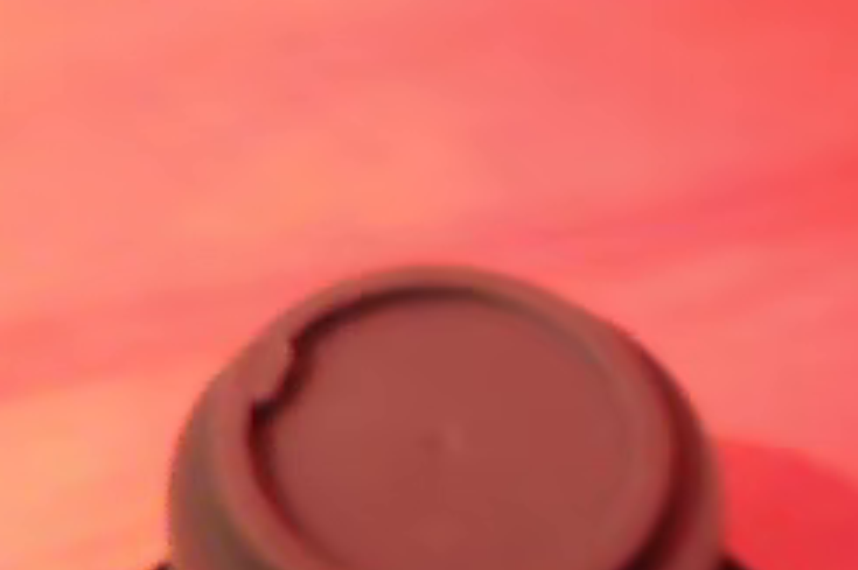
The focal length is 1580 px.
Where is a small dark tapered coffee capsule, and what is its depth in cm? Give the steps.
Pixel: (450, 543)
Edges: (173, 517), (719, 517)
Size in pixels = 719 - 173 = 546 px
Actual size ≈ 3.3 cm
Distance = focal length × actual size / size in pixels = 1580 × 3.3 / 546 = 9.5 cm
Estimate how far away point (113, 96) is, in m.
0.19
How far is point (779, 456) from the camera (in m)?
0.15
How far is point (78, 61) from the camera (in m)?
0.19
